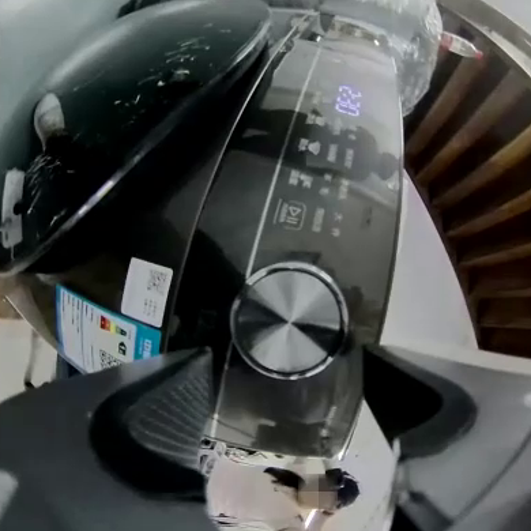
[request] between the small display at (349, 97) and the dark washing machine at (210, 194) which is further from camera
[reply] The small display sits farther back.
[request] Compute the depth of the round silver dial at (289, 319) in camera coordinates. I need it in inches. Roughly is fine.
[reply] Looks like 4 inches.
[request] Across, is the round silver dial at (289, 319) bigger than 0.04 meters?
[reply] Yes.
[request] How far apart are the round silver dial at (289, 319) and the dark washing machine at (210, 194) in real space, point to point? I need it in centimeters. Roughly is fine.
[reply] Roughly 9 centimeters in a straight line.
